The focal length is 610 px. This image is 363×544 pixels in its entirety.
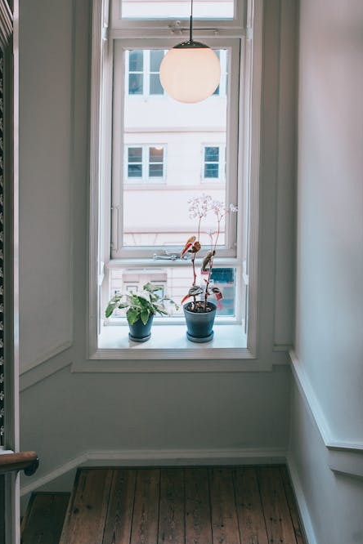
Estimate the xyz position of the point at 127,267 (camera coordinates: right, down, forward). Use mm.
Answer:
(-299, -25, 3410)

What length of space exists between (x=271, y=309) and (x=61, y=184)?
1.26m

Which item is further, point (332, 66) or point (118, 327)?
point (118, 327)

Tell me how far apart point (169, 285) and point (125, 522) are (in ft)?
4.19

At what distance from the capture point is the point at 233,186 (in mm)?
3420

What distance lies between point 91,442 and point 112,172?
1469 millimetres

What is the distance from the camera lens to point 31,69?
297 centimetres

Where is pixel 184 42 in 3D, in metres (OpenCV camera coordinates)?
(0.01, -1.12, 2.96)

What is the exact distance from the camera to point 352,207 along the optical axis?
79.7 inches

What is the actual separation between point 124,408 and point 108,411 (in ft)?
0.29

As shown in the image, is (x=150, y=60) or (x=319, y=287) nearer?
(x=319, y=287)

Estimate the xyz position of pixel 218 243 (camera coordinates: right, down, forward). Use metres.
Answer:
(0.21, -0.16, 3.52)

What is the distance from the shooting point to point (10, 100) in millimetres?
1707

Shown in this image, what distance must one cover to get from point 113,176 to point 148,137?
291 millimetres

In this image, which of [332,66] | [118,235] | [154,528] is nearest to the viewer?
[332,66]

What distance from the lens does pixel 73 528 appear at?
9.40 ft

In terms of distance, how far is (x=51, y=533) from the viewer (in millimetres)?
3003

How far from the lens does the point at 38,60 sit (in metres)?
2.97

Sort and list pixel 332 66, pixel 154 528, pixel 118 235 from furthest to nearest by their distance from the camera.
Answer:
pixel 118 235 > pixel 154 528 > pixel 332 66

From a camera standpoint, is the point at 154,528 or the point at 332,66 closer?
the point at 332,66

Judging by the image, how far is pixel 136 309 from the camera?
10.6ft

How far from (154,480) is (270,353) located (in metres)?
0.90

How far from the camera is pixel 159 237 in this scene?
136 inches
